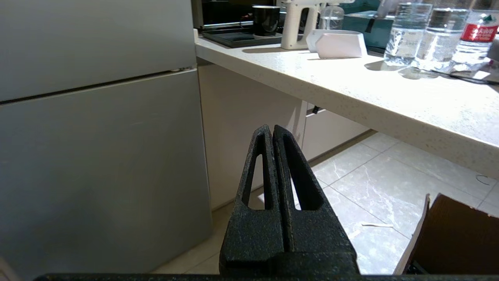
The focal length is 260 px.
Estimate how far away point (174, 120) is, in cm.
80.3
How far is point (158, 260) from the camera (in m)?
1.021
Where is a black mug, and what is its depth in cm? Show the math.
Location: (266, 13)
Endpoints: (253, 20), (278, 20)
Size in the image = 278 - 253 = 25 px
Actual size ≈ 8.2 cm
Depth = focal length * actual size / size in the image = 260 * 8.2 / 25 = 85.3 cm
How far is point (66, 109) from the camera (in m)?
0.612
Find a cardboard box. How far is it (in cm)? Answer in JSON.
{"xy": [453, 247], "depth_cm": 87.2}
